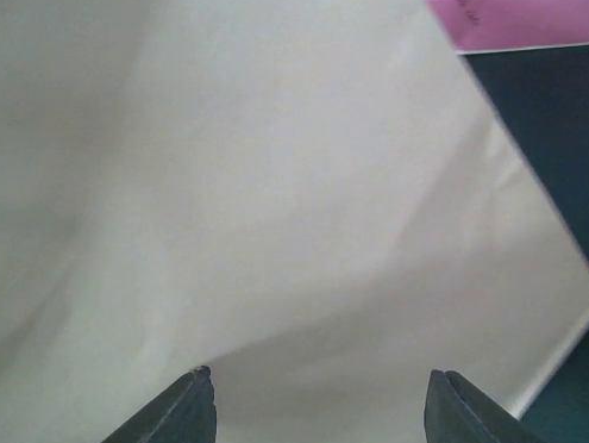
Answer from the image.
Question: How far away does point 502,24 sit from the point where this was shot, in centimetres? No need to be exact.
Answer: ~30 cm

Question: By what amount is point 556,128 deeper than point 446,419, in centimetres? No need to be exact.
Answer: ~19 cm

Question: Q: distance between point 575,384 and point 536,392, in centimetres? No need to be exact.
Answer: ~2 cm

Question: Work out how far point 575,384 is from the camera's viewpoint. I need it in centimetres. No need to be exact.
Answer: ~21 cm

